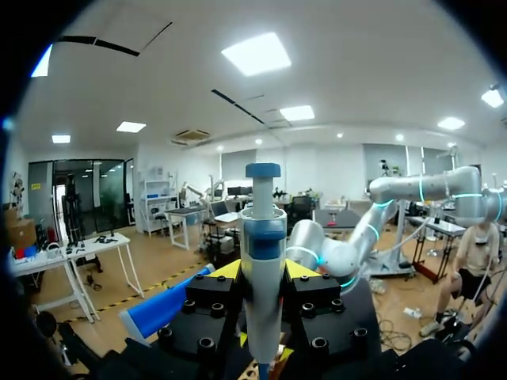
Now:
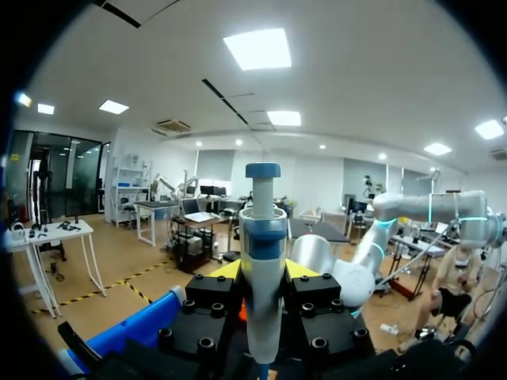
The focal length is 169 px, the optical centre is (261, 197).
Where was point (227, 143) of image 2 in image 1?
[248, 144]
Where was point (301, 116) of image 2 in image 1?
[313, 109]
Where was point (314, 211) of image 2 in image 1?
[339, 200]
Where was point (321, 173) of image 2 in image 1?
[342, 162]
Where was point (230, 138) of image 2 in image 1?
[250, 138]
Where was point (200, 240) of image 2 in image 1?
[231, 239]
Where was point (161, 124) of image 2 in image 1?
[180, 135]
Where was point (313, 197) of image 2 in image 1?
[337, 186]
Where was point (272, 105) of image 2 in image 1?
[283, 103]
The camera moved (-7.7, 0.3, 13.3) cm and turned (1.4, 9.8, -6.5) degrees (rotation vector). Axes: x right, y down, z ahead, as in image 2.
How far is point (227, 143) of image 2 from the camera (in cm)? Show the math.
In image 1: (248, 144)
Lens distortion: small
With the camera's turn undone = (248, 144) rotated by (-1.4, -9.8, 6.5) degrees = (225, 144)
Disparity in x = 225 − 227 = -2 px, too small to triangulate
Depth ≈ 496.9 cm
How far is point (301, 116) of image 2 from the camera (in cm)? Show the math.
In image 1: (313, 109)
Lens distortion: too large to triangulate
Depth ≈ 285.1 cm
